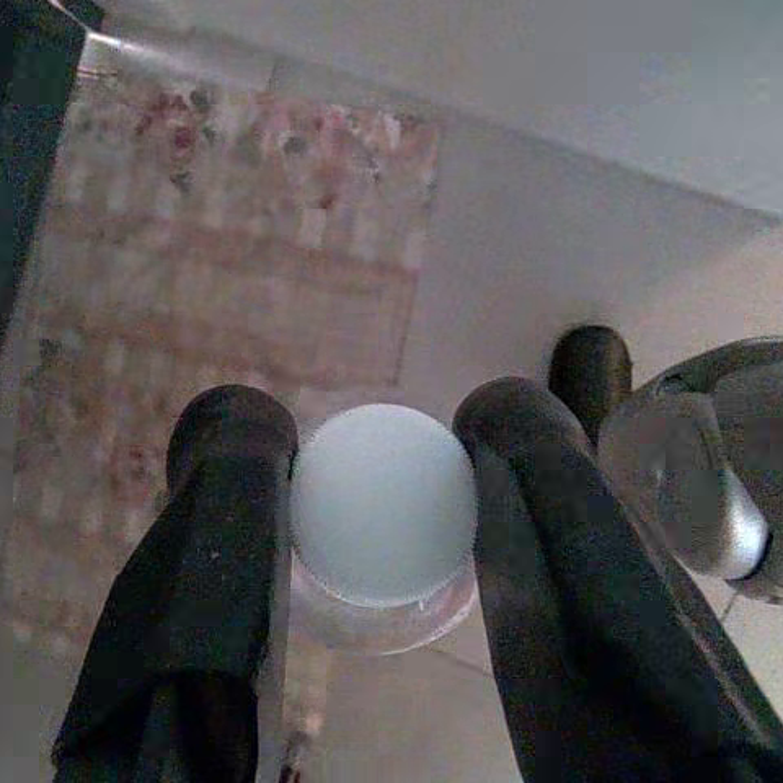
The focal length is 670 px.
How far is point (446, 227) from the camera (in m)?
0.630
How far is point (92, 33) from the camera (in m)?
0.663
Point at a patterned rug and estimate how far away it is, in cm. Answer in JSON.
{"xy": [230, 312], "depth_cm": 66.9}
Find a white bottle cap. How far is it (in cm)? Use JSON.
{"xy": [384, 504], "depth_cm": 9.0}
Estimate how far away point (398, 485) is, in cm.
9.1
